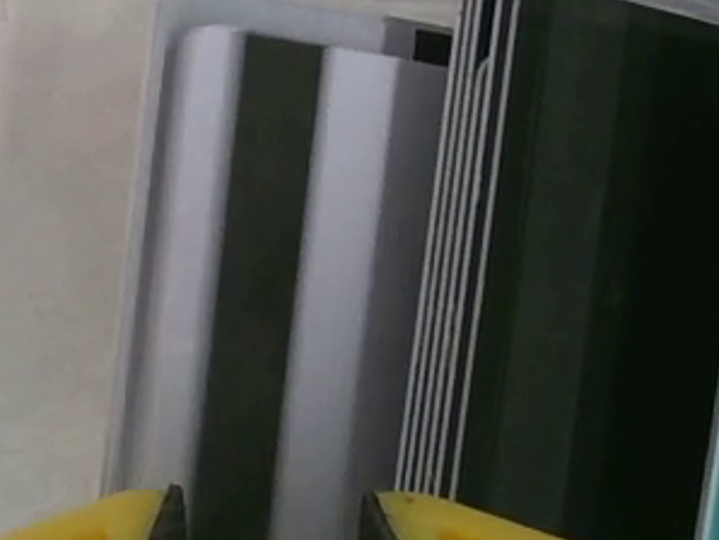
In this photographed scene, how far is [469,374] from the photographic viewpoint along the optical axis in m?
0.109

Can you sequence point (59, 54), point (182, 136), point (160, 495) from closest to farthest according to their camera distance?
point (160, 495), point (182, 136), point (59, 54)

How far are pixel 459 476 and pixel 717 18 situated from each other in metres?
0.061

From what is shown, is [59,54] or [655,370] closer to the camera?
[655,370]

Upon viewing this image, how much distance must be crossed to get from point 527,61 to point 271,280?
3.8cm

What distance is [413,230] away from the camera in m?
0.116

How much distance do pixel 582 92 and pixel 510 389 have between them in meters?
0.034

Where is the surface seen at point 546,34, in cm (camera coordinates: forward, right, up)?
(10.6, 2.1, 2.6)

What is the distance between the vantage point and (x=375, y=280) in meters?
0.116

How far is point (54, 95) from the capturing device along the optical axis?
182 millimetres

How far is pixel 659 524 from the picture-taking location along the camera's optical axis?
0.389 ft

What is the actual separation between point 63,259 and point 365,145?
95 millimetres

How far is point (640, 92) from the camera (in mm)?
109

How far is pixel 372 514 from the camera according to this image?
9.2 centimetres

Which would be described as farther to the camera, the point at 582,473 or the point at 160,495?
the point at 582,473

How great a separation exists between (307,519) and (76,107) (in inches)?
4.04

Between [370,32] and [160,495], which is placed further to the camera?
[370,32]

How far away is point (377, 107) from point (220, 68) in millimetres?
19

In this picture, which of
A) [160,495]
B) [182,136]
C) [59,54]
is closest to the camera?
[160,495]

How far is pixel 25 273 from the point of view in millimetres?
187

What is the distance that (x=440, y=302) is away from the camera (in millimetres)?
111

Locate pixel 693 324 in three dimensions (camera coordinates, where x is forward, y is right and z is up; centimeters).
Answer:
(11.7, 3.9, -0.6)

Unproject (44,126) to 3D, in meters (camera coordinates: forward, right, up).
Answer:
(0.183, -0.063, 0.029)
